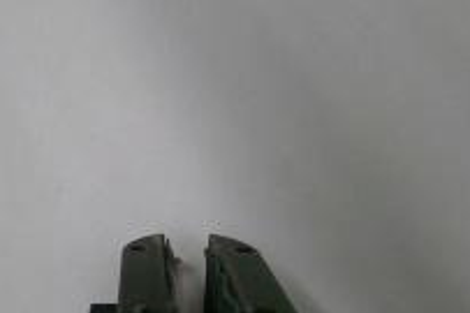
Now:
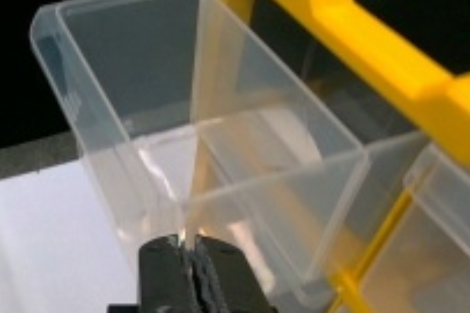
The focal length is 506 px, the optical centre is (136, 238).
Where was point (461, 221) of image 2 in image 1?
out of view
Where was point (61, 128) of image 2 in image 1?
out of view
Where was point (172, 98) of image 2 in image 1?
out of view
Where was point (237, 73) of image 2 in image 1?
out of view
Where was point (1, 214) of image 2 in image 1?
out of view
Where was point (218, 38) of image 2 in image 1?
out of view
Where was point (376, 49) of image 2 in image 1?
out of view
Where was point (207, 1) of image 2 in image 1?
out of view
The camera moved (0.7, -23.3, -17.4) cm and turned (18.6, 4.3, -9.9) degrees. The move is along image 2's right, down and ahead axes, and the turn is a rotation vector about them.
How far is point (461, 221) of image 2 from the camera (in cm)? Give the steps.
Same point in image 1: out of view, so can't triangulate
Depth ≈ 14.2 cm
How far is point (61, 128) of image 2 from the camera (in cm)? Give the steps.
Same point in image 1: out of view, so can't triangulate
Depth ≈ 134.8 cm
